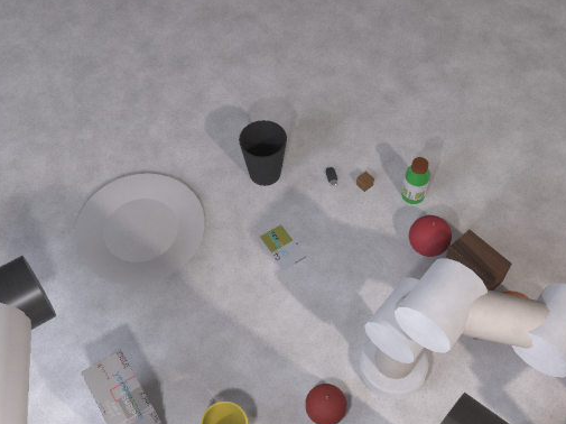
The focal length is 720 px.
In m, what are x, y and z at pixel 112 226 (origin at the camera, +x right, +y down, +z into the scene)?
(-0.326, 0.027, 1.368)

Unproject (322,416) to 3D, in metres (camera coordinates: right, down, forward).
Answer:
(0.061, 0.317, 1.116)

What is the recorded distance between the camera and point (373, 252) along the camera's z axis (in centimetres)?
133.1

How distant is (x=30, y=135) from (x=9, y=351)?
0.694m

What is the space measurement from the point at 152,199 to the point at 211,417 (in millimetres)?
477

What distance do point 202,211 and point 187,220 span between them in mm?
33

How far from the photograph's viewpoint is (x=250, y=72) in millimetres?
1584

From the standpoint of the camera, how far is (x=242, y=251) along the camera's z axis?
1.337 metres

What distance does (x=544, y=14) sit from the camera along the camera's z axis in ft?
5.453

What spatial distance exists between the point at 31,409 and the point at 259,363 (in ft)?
1.265

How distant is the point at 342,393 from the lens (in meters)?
1.140

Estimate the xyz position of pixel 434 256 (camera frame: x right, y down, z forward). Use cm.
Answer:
(27.1, 7.9, 129.9)

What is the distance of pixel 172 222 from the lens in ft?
4.494

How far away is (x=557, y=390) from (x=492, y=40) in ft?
2.622

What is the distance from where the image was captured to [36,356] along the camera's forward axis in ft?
4.037

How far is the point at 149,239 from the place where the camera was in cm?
135.0

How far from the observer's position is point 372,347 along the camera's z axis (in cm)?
119.4
